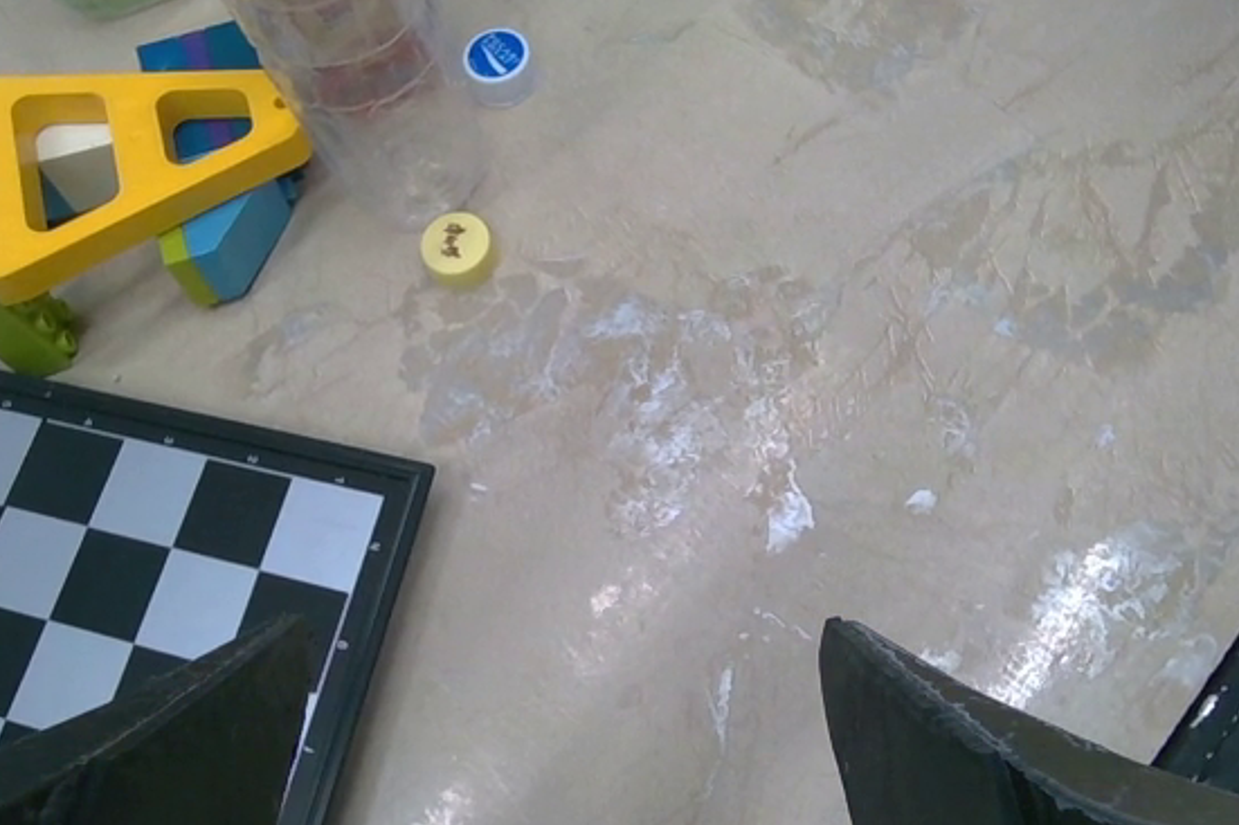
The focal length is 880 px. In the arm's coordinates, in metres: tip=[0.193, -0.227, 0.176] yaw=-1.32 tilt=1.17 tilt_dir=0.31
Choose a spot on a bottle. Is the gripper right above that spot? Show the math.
Bottle: pixel (338, 16)
Going straight down, the gripper lands at: (642, 713)
Gap right in the picture ~ -0.078 m
Gap up in the picture ~ 0.190 m
Picture right, in the arm's axes = (cos(yaw), sin(yaw)) = (cos(-1.32), sin(-1.32)) = (0.248, -0.969)
Picture up, in the arm's axes = (-sin(yaw), cos(yaw)) = (0.969, 0.248)
Move = gap right * picture right + gap up * picture up = -0.078 * (0.248, -0.969) + 0.190 * (0.969, 0.248) = (0.165, 0.123) m
Goal = tip + move = (0.193, -0.227) + (0.165, 0.123) = (0.358, -0.104) m
Length of the move = sqrt(0.165**2 + 0.123**2) = 0.206 m
Lined up (within 0.02 m)? 0.206 >= 0.02, so no
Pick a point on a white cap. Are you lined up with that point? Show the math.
White cap: pixel (498, 55)
Going straight down, the gripper lands at: (642, 713)
Gap right in the picture ~ -0.057 m
Gap up in the picture ~ 0.271 m
Picture right, in the arm's axes = (cos(yaw), sin(yaw)) = (cos(-1.32), sin(-1.32)) = (0.248, -0.969)
Picture up, in the arm's axes = (-sin(yaw), cos(yaw)) = (0.969, 0.248)
Move = gap right * picture right + gap up * picture up = -0.057 * (0.248, -0.969) + 0.271 * (0.969, 0.248) = (0.248, 0.122) m
Goal = tip + move = (0.193, -0.227) + (0.248, 0.122) = (0.441, -0.105) m
Length of the move = sqrt(0.248**2 + 0.122**2) = 0.276 m
Lined up (within 0.02 m)? 0.276 >= 0.02, so no
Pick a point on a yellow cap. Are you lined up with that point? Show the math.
Yellow cap: pixel (457, 248)
Going straight down, the gripper lands at: (642, 713)
Gap right in the picture ~ -0.071 m
Gap up in the picture ~ 0.179 m
Picture right, in the arm's axes = (cos(yaw), sin(yaw)) = (cos(-1.32), sin(-1.32)) = (0.248, -0.969)
Picture up, in the arm's axes = (-sin(yaw), cos(yaw)) = (0.969, 0.248)
Move = gap right * picture right + gap up * picture up = -0.071 * (0.248, -0.969) + 0.179 * (0.969, 0.248) = (0.156, 0.113) m
Goal = tip + move = (0.193, -0.227) + (0.156, 0.113) = (0.349, -0.114) m
Length of the move = sqrt(0.156**2 + 0.113**2) = 0.193 m
Lined up (within 0.02 m)? 0.193 >= 0.02, so no
